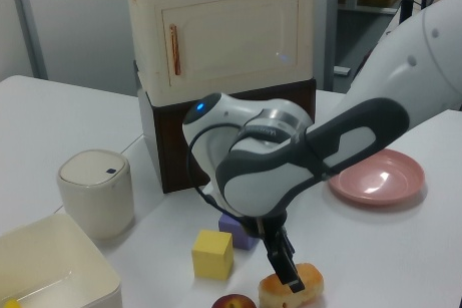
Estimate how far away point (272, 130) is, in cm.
78.6
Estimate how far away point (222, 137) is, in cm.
84.4
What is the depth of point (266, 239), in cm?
93.8
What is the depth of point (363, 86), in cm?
66.8
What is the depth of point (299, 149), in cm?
70.3
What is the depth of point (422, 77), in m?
0.637
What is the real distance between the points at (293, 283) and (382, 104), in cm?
40.6
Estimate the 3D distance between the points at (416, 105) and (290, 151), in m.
0.146
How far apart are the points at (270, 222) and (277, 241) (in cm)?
3.7
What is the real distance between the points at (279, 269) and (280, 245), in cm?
3.7
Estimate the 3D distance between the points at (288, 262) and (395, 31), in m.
0.394
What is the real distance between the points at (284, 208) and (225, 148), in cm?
13.1
